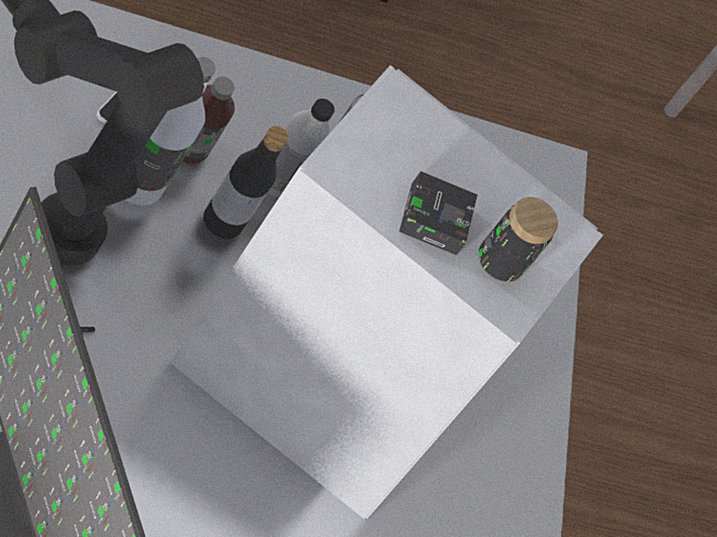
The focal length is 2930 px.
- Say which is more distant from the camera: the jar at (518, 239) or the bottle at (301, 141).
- The bottle.
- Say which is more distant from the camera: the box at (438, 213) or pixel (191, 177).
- Pixel (191, 177).
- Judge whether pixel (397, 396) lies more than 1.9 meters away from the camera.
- Yes.
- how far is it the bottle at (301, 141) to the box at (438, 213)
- About 0.54 meters.
